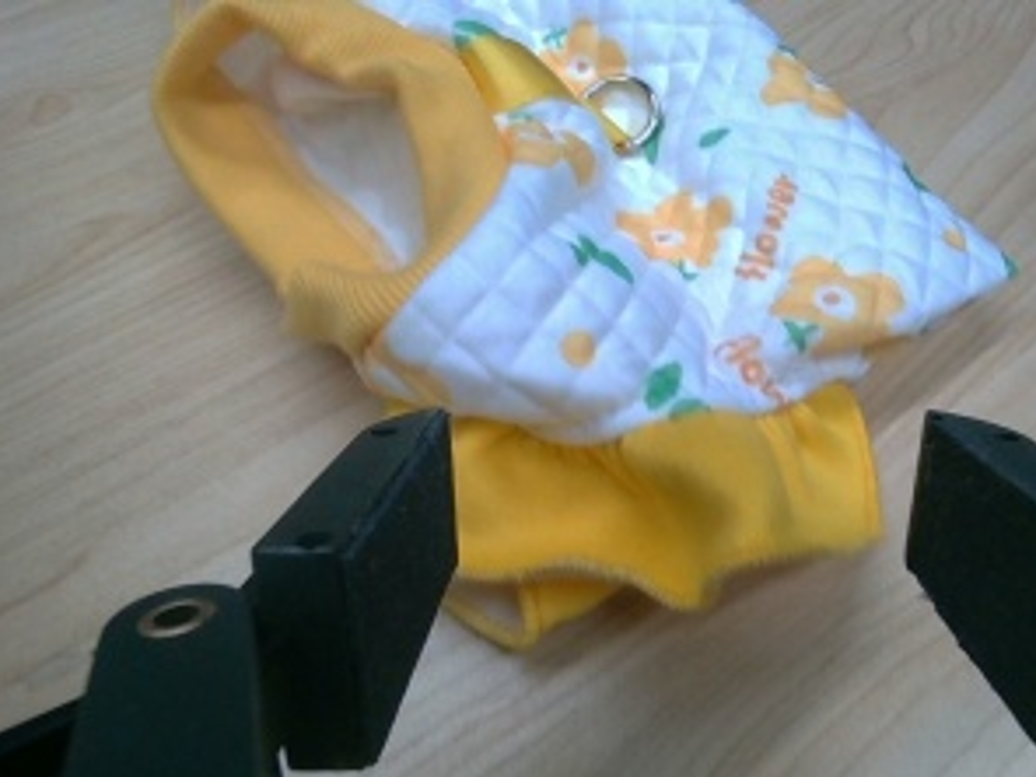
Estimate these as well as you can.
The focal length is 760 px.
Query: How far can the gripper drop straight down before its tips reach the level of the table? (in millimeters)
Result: 47 millimeters
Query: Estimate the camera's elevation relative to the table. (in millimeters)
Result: 146 millimeters
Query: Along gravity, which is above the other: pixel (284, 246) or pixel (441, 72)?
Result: pixel (441, 72)
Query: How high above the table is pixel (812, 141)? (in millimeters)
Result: 27 millimeters
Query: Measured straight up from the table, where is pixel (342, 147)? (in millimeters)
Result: 25 millimeters
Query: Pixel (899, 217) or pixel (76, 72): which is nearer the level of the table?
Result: pixel (76, 72)
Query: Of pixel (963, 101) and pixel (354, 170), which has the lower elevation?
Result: pixel (963, 101)
